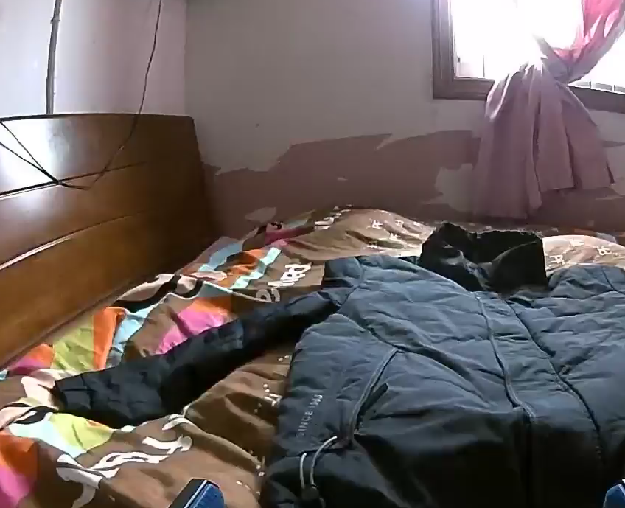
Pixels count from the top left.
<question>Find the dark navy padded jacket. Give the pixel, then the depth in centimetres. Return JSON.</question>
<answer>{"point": [503, 386], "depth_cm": 40.3}</answer>
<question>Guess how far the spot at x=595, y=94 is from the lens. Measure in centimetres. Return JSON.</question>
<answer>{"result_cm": 130.5}</answer>
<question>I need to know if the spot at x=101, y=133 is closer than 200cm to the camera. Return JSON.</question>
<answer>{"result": true}</answer>
